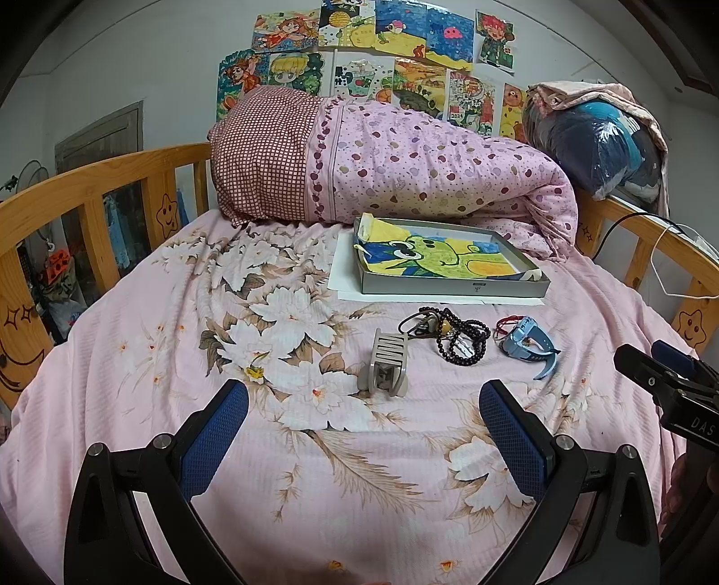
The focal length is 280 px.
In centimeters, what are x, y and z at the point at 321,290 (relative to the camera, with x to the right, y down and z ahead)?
(-5.8, -2.0, 39.9)

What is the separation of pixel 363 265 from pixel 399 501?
1.012 feet

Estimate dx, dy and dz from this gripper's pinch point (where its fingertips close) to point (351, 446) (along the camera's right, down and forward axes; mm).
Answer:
(-8, 78, 68)

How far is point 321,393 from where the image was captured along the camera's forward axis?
24.3cm

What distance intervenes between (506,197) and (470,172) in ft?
0.398

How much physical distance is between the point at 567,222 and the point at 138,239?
2.026 metres

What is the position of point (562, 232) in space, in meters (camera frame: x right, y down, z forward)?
(0.498, -0.175, 0.533)

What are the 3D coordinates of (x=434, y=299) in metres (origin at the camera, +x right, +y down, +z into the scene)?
(0.111, -0.007, 0.405)

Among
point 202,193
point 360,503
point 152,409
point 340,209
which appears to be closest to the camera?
point 360,503

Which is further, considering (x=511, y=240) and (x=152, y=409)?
(x=511, y=240)

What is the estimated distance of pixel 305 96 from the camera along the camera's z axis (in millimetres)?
586

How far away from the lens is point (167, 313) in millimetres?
294

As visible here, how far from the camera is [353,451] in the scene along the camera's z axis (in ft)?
0.638

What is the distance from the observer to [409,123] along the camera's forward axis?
571 millimetres

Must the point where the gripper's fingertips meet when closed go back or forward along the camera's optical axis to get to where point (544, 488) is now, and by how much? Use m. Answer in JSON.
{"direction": "back", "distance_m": 0.080}

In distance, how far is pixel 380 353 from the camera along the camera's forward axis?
233mm

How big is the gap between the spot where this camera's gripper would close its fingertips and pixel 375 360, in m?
0.099

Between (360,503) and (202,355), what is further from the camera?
(202,355)

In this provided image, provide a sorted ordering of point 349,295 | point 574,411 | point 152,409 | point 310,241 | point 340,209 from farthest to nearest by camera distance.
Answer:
point 340,209
point 310,241
point 349,295
point 574,411
point 152,409

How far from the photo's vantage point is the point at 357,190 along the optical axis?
1.805 feet

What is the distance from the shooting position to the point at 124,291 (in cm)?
29.8

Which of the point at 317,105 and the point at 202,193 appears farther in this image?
the point at 202,193

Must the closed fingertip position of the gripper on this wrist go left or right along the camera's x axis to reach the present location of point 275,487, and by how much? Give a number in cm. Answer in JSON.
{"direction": "left", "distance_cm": 6.2}

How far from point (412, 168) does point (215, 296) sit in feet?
1.476

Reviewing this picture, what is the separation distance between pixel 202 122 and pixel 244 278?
1140 millimetres

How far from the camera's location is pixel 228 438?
3.34 inches

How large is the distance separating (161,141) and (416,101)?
127.9 centimetres
